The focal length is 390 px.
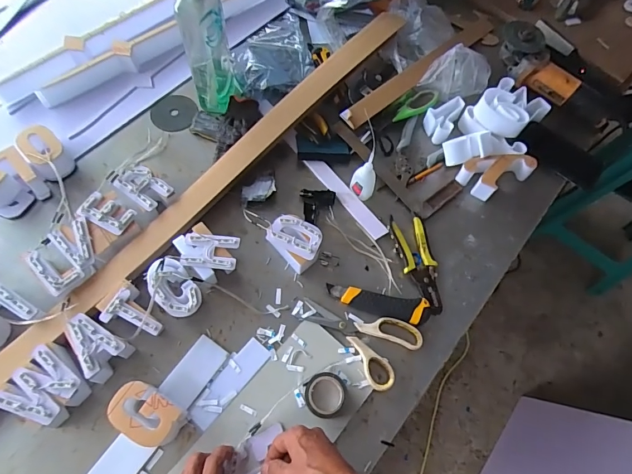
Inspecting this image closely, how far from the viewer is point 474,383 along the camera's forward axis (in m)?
1.30

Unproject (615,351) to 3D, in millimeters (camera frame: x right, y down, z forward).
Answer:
(1048, 401, 1359)

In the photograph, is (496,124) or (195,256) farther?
(496,124)

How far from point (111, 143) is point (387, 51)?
23.43 inches

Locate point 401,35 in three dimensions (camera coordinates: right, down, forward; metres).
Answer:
(0.188, -0.441, 0.853)

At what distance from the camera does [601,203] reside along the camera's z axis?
157.3cm

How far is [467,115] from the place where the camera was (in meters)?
0.76

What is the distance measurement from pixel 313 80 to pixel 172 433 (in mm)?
641

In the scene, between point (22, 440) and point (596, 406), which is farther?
point (596, 406)

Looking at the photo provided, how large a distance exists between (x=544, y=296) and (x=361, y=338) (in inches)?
45.10

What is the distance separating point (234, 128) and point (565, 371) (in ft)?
4.40

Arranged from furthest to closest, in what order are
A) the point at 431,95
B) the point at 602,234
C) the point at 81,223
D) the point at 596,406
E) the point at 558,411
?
the point at 602,234, the point at 596,406, the point at 558,411, the point at 431,95, the point at 81,223

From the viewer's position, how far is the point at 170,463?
501mm

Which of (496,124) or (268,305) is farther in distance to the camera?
(496,124)

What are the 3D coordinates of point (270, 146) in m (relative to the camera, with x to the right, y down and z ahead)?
(-0.083, -0.162, 0.700)

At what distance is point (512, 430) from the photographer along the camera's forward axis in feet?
3.79

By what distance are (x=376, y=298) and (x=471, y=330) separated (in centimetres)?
94.7

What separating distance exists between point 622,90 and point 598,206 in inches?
35.63

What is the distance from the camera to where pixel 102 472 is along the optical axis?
0.48 m

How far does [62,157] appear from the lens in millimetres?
667

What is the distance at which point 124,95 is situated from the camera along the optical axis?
76.0cm

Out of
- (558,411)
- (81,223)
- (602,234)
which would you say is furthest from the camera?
(602,234)

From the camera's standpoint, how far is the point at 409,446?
1204 millimetres
